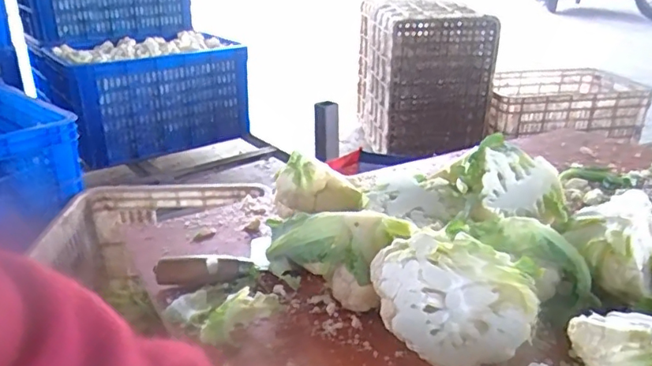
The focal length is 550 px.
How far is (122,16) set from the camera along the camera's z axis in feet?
5.511

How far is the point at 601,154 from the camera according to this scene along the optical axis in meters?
0.954

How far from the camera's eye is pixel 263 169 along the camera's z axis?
175.2 centimetres

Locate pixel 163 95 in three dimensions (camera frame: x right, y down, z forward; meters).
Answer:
(-0.433, -0.235, 1.479)

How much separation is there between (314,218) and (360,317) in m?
0.102

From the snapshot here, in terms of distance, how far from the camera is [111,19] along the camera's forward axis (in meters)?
1.663

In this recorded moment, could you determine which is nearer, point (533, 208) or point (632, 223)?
point (632, 223)

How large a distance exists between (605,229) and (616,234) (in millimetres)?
13

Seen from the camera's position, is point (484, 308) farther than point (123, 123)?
No

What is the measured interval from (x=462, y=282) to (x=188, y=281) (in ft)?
0.928

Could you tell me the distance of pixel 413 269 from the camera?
449mm

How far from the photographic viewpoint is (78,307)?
0.255 meters

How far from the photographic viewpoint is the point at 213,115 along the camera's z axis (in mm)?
1605

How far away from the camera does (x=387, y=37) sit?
1.620 m

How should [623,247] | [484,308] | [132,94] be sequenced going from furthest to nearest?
1. [132,94]
2. [623,247]
3. [484,308]

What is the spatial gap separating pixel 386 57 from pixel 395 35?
0.067 m

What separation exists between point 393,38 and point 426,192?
1056 mm

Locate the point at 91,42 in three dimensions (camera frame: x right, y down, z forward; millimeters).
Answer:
(-698, -418, 1655)

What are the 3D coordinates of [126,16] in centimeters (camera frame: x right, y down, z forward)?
(-60.7, -50.6, 168.8)

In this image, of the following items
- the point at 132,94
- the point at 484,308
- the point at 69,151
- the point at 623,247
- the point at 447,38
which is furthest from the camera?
the point at 447,38

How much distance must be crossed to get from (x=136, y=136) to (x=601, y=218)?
1.207 metres

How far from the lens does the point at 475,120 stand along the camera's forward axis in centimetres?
185.2

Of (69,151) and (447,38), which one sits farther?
(447,38)
